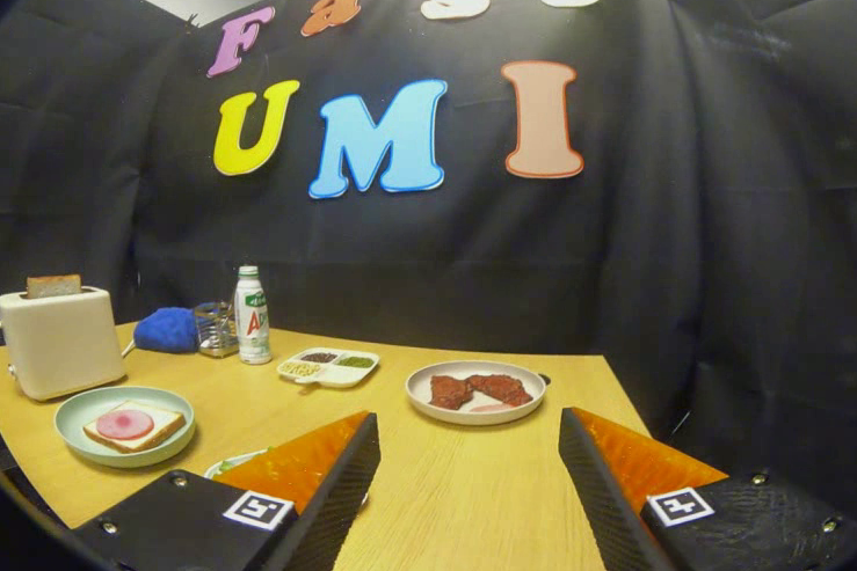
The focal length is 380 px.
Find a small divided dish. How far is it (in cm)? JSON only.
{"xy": [329, 366], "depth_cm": 61.4}
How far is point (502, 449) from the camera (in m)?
0.385
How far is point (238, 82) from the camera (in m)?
0.916
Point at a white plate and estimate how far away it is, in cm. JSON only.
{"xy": [525, 407], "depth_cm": 45.3}
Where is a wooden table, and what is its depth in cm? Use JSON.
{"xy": [467, 541], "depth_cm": 21.7}
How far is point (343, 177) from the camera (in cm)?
83.3
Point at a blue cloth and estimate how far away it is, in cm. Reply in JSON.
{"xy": [167, 329], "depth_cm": 59.8}
